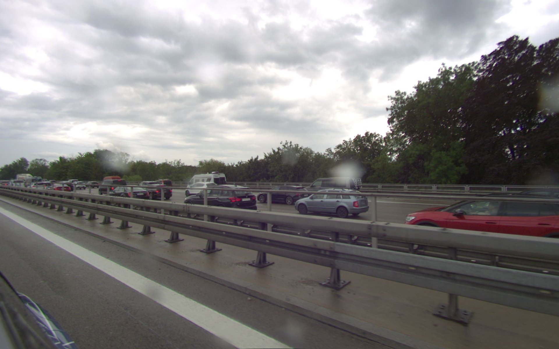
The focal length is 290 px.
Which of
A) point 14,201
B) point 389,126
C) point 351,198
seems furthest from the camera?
point 389,126

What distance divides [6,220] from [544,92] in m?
40.5

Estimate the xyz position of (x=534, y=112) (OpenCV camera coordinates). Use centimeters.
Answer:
(2570, -587, 2879)

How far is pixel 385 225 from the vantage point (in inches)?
477

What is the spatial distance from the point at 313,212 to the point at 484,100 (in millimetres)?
25697

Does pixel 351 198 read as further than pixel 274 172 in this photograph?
No

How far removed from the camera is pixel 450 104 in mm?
36649

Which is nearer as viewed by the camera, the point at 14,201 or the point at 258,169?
the point at 14,201

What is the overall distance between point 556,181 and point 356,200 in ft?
81.7

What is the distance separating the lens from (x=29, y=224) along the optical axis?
9123 millimetres

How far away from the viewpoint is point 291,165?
48275mm

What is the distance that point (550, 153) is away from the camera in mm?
26848

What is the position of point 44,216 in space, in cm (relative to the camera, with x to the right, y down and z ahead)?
(-851, 155, 1069)

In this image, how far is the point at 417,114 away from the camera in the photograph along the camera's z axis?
4036 cm

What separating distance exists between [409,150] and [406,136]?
4.33 metres

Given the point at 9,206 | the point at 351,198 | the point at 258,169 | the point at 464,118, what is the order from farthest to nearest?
the point at 258,169 > the point at 464,118 > the point at 9,206 > the point at 351,198

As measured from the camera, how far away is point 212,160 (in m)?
79.8

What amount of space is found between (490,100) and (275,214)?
2803cm

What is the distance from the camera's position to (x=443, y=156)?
1249 inches

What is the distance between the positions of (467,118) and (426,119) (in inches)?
332

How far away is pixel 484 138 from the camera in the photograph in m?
31.3

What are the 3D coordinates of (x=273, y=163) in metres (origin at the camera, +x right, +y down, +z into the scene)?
(-0.24, -1.90, 54.23)

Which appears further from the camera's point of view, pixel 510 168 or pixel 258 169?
pixel 258 169
